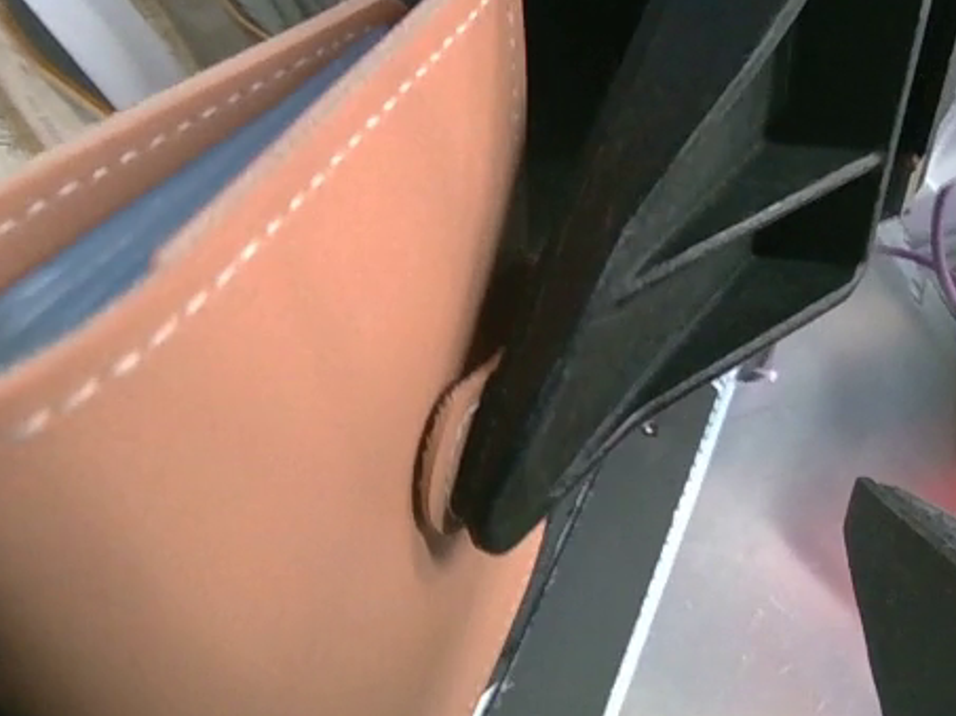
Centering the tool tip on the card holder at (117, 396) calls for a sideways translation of 3 cm to the left.
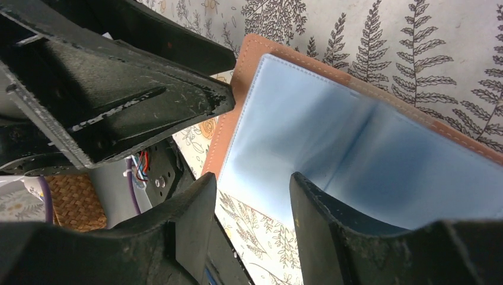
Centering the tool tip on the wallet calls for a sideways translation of 3 cm to the right.
